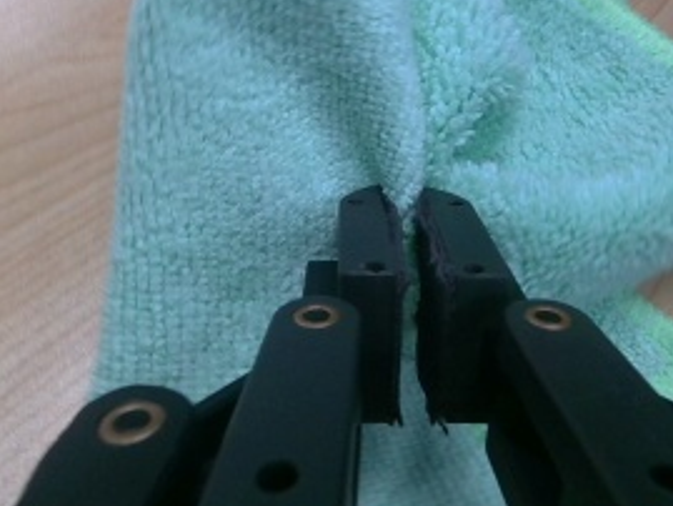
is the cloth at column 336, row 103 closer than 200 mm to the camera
yes
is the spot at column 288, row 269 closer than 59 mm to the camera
no
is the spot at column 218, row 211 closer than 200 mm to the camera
yes
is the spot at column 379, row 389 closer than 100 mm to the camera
yes
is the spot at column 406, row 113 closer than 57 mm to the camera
no
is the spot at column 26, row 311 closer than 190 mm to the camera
yes
